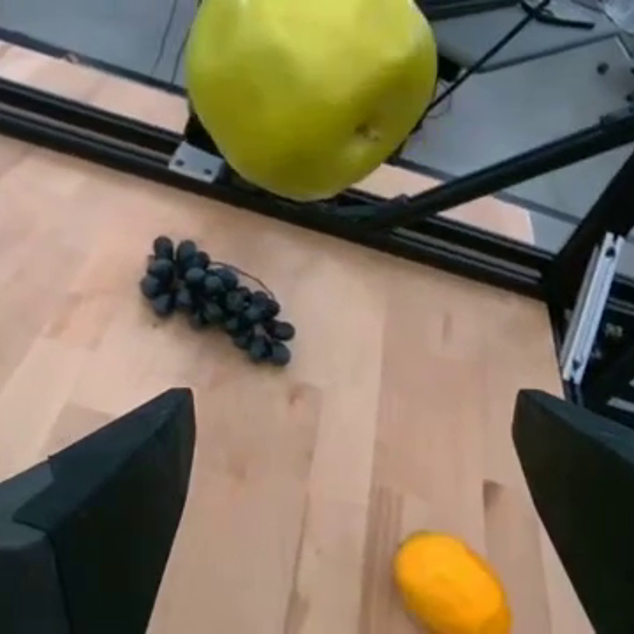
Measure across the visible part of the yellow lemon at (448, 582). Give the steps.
Physical size ≈ 6.3 cm
Edge pixels: (397, 582), (499, 582)
Size in the image = 499 - 397 = 102 px
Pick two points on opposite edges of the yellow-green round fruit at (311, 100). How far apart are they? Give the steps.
Physical size ≈ 7.2 cm
Edge pixels: (191, 100), (428, 100)
Size in the image = 428 - 191 = 237 px
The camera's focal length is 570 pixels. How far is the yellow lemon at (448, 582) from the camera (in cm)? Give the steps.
Depth = focal length * physical size / size in the image = 570 * 6.3 / 102 = 35.2 cm
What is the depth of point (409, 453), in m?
0.462
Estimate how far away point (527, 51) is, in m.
1.007
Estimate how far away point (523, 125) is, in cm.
309.2
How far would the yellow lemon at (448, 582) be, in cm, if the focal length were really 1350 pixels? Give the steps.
Depth = focal length * physical size / size in the image = 1350 * 6.3 / 102 = 83.4 cm
